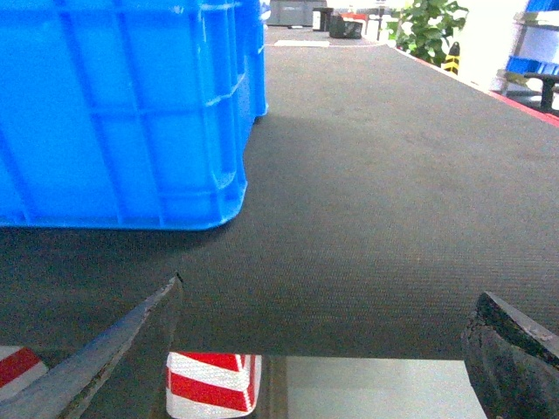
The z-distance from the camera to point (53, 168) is 21.8 centimeters.
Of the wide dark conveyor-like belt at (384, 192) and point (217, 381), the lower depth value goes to the wide dark conveyor-like belt at (384, 192).
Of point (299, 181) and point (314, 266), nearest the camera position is point (314, 266).
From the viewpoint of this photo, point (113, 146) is 20.7 centimeters away.
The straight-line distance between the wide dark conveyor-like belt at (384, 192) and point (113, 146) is 21.6 centimeters.
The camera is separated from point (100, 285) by 20.9 centimeters.
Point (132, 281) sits 21.2 centimeters from the camera.
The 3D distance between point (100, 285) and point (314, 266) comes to 13.2 centimeters.
